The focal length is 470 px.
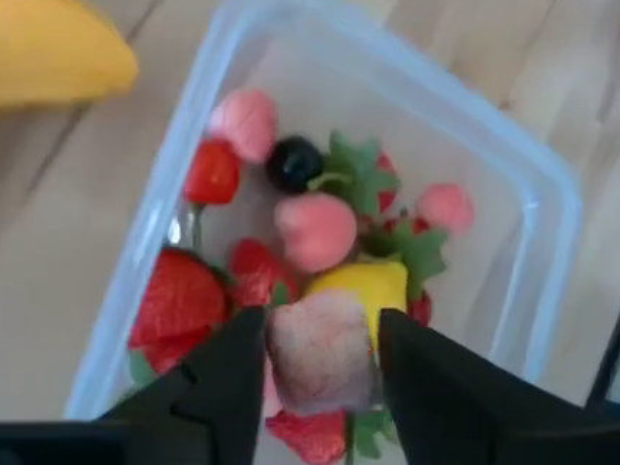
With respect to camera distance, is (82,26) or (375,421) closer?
(82,26)

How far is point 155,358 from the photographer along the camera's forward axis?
0.155 metres

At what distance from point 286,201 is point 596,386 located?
0.293 metres

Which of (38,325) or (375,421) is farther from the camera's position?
(375,421)

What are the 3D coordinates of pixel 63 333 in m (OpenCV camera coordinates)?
(-0.091, 0.037, 0.164)

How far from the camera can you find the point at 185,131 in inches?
7.10

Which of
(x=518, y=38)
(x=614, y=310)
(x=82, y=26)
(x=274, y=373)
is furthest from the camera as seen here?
(x=614, y=310)

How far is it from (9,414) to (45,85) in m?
0.114

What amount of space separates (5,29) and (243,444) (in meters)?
0.133

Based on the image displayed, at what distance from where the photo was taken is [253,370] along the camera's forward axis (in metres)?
0.080

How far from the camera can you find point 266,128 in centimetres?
17.9

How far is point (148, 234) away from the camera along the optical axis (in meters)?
0.171

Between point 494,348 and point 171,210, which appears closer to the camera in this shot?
point 171,210

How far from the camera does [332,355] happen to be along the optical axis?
97mm

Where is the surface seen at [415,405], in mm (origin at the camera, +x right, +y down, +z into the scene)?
(19, 32, 85)

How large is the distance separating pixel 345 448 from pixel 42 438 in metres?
0.186

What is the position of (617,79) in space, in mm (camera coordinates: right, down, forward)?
(213, -106, 337)

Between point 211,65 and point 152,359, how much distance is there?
0.385 ft

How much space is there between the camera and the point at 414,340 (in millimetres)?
87

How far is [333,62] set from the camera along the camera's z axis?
21.8cm

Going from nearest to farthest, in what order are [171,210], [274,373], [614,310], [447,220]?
[274,373], [171,210], [447,220], [614,310]

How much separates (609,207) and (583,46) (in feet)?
0.365

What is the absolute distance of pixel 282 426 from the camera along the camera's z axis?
186mm
